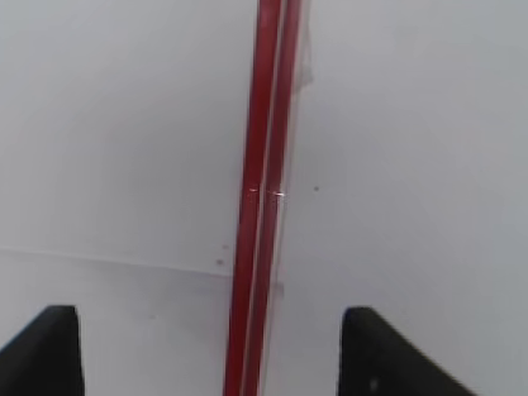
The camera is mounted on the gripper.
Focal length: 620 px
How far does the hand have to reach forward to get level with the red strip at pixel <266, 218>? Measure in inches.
2in.

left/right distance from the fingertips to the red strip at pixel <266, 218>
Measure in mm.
Approximately 15mm right.

